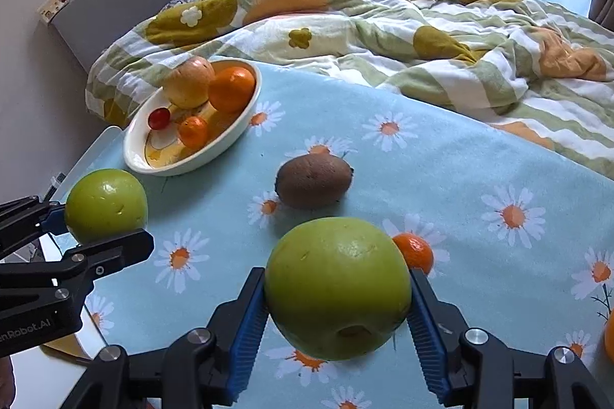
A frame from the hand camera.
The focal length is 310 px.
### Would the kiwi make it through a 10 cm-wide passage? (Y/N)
Y

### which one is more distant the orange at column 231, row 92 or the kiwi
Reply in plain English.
Checking the orange at column 231, row 92 against the kiwi, the farther from the camera turns out to be the orange.

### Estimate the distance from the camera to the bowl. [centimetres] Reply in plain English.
Relative to the camera, the bowl sits at a depth of 35.7 cm.

